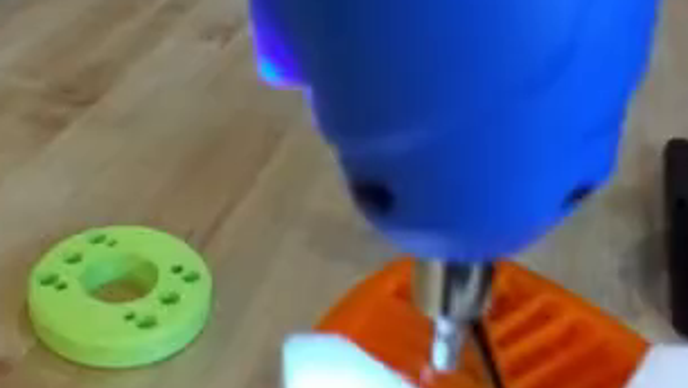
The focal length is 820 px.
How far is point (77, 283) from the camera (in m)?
0.396
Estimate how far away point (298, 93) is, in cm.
60.3
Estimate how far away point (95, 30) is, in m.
0.676
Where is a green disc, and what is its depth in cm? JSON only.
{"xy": [118, 285], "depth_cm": 41.9}
